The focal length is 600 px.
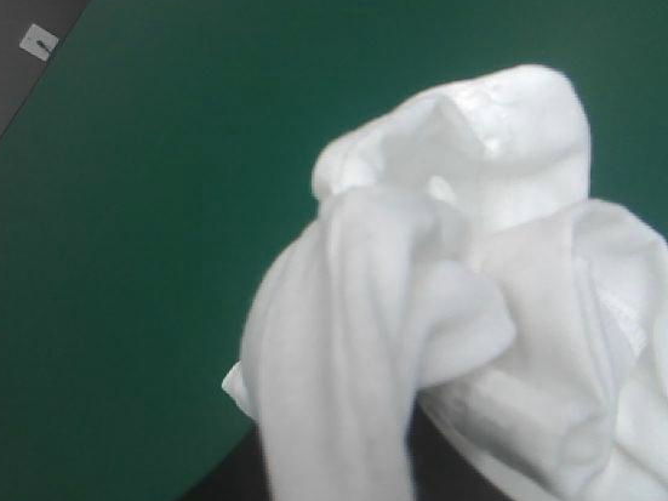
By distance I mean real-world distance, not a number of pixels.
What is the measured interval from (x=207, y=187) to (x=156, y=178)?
4.7 cm

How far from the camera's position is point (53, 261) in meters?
0.40

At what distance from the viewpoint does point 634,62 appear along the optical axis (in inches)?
9.17

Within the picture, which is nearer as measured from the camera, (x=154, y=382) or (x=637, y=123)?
(x=637, y=123)

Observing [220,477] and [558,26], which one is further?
[558,26]

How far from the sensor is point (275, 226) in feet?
1.00

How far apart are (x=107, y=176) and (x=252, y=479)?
36.2 cm

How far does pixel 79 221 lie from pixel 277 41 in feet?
0.58

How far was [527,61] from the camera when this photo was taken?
0.26 metres

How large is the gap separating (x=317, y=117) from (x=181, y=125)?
106 mm

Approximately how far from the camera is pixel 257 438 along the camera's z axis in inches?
3.34

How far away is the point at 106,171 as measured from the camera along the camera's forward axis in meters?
0.40

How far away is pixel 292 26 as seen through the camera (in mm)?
346

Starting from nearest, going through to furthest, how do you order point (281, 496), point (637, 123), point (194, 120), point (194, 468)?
point (281, 496)
point (637, 123)
point (194, 468)
point (194, 120)

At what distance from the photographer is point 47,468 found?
338 mm

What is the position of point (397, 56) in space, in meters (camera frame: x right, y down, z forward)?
(0.031, -0.097, 0.296)

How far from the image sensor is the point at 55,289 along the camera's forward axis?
38.9cm

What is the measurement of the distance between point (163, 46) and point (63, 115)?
103 millimetres

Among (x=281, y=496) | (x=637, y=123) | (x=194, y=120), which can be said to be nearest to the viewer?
(x=281, y=496)

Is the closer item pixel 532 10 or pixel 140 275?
pixel 532 10

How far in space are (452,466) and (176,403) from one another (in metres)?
0.25

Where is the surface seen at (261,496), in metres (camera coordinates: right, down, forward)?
(-0.008, 0.028, 0.071)

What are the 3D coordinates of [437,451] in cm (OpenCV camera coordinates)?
(1.4, 2.7, 8.2)
